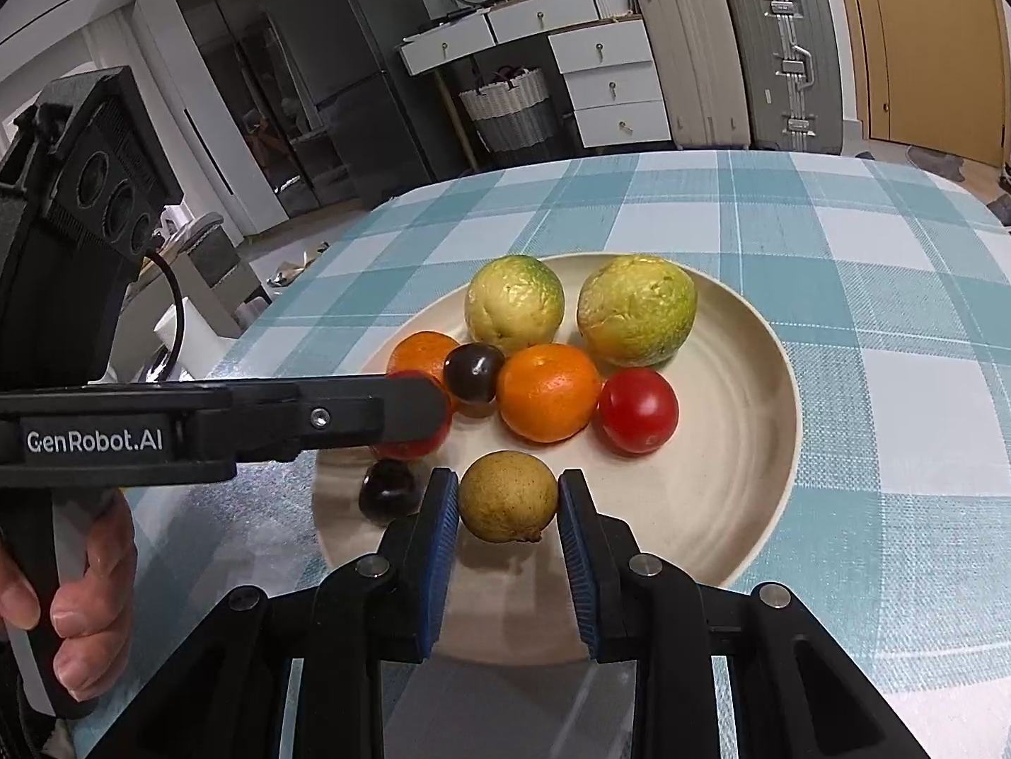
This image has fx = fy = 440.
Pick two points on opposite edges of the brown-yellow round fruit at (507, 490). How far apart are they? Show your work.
True size ≈ 2.6 cm
Edge pixels: (506, 450), (509, 542)
Size in the image = sqrt((509 - 506)^2 + (542 - 450)^2) = 92 px
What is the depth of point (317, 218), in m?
2.351
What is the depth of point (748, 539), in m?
0.103
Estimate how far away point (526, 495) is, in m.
0.113
